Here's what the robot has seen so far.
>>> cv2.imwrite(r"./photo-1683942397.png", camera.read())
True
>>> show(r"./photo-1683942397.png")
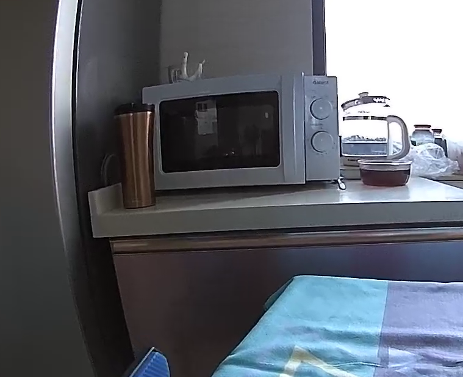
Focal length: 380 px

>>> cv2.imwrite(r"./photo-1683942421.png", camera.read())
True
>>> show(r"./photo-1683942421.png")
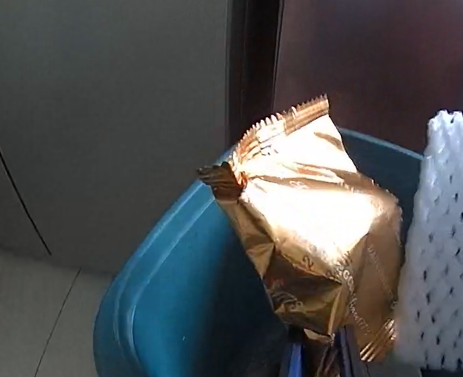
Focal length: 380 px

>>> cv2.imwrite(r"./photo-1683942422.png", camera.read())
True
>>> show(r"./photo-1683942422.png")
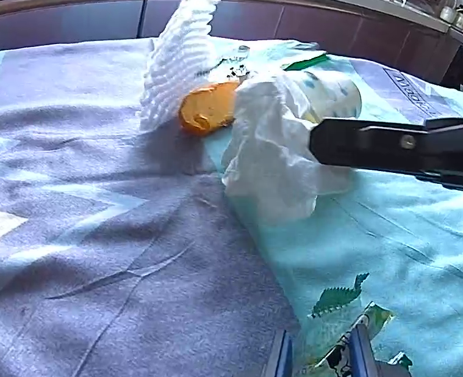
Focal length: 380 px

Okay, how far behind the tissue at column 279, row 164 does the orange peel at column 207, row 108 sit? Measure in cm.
The camera's distance to the orange peel at column 207, row 108 is greater than its distance to the tissue at column 279, row 164 by 9.5 centimeters.
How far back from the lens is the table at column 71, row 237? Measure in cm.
The camera's distance to the table at column 71, row 237 comes out to 16.8 centimeters.
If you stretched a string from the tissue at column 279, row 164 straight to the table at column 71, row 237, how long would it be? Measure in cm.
In the real scene, the tissue at column 279, row 164 and the table at column 71, row 237 are separated by 10.3 centimeters, point to point.
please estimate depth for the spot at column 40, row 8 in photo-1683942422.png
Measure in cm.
The z-distance from the camera to the spot at column 40, row 8 in photo-1683942422.png is 46.0 centimeters.
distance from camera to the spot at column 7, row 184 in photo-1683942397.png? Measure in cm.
The spot at column 7, row 184 in photo-1683942397.png sits 59.9 centimeters from the camera.
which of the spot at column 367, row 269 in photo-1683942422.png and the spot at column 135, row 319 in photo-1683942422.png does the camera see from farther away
Between the spot at column 367, row 269 in photo-1683942422.png and the spot at column 135, row 319 in photo-1683942422.png, the object deeper in the scene is the spot at column 367, row 269 in photo-1683942422.png.
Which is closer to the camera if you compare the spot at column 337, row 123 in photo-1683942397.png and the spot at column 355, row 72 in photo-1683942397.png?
Of the spot at column 355, row 72 in photo-1683942397.png and the spot at column 337, row 123 in photo-1683942397.png, the one nearer the lens is the spot at column 337, row 123 in photo-1683942397.png.
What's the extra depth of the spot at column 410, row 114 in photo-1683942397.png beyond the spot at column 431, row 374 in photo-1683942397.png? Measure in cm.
The distance from the camera to the spot at column 410, row 114 in photo-1683942397.png exceeds that to the spot at column 431, row 374 in photo-1683942397.png by 100.2 centimeters.
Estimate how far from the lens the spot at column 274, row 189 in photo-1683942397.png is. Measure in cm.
The range from the camera to the spot at column 274, row 189 in photo-1683942397.png is 82.9 centimeters.
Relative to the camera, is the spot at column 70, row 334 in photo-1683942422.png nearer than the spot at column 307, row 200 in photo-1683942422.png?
yes
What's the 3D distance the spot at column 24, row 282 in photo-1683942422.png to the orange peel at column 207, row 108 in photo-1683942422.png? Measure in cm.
The distance separating the spot at column 24, row 282 in photo-1683942422.png and the orange peel at column 207, row 108 in photo-1683942422.png is roughly 15.7 centimeters.
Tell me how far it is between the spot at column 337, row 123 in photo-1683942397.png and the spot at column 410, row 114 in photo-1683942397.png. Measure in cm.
Measured point to point, the spot at column 337, row 123 in photo-1683942397.png and the spot at column 410, row 114 in photo-1683942397.png are 61.5 centimeters apart.
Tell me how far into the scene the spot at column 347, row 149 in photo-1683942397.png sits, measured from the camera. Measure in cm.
The camera is separated from the spot at column 347, row 149 in photo-1683942397.png by 107.1 centimeters.
